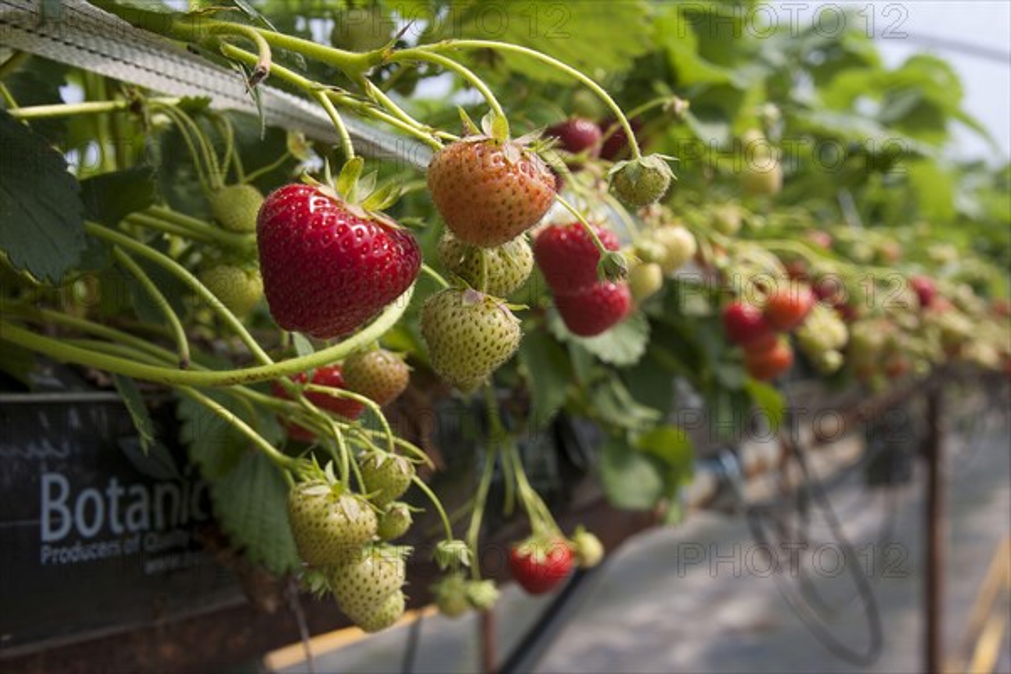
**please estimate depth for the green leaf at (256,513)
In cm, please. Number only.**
58.4

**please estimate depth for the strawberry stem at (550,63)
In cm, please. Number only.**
42.5

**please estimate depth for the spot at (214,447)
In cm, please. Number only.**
57.7

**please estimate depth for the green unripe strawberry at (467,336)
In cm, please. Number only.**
44.9

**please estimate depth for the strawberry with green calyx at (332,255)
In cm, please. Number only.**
43.2

